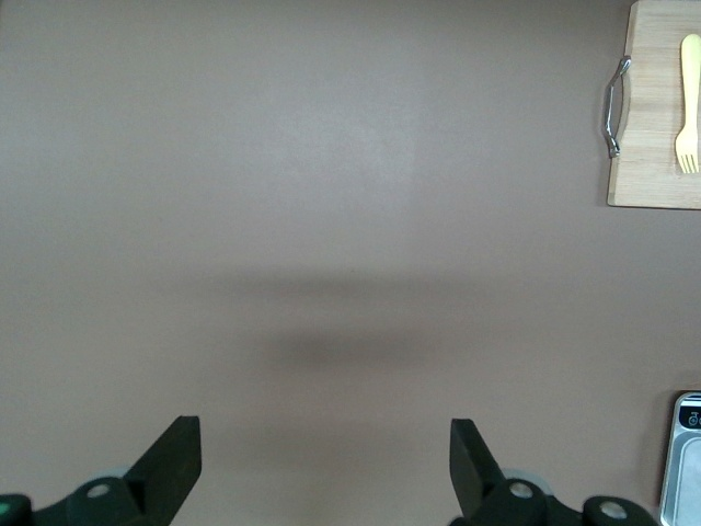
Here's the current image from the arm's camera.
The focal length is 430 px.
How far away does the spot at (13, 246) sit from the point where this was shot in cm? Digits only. 54.0
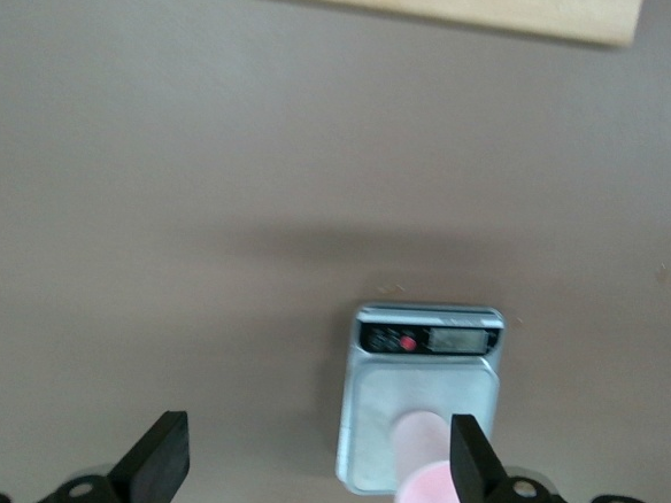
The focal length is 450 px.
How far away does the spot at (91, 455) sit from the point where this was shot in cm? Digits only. 44.5
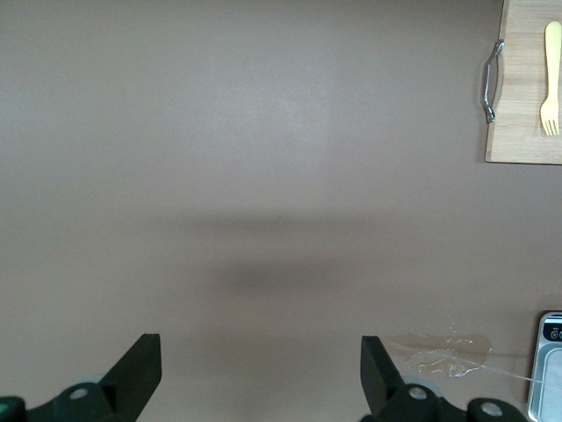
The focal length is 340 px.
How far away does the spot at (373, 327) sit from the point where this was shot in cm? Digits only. 58.1
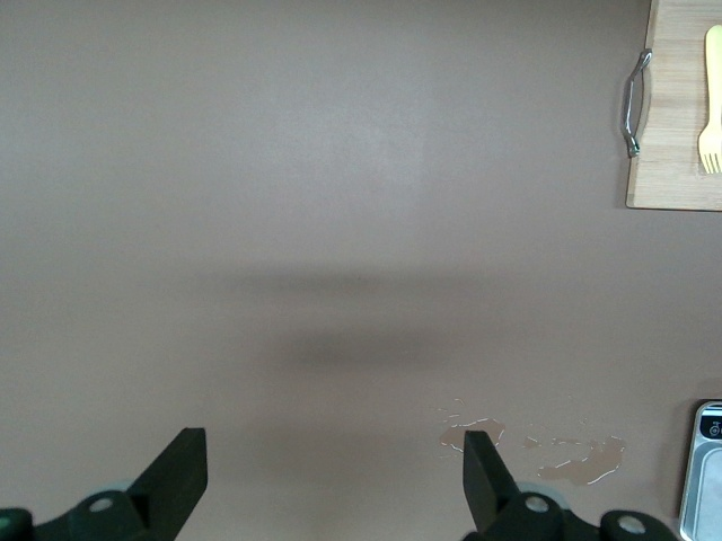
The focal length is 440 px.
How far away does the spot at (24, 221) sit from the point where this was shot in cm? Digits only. 52.3
